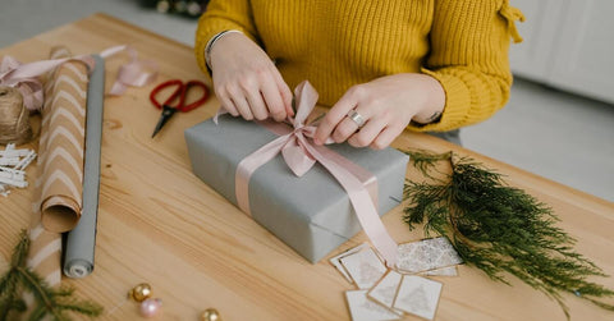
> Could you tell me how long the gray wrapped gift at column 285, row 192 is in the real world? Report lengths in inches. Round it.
11 in
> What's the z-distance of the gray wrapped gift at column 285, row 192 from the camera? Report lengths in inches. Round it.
36 in
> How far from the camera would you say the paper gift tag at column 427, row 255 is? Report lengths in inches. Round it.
37 in
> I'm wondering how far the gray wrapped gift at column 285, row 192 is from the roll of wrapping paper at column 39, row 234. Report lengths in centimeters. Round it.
32 cm
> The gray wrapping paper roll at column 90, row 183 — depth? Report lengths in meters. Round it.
1.02 m
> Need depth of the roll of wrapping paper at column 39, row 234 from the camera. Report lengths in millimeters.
939 mm
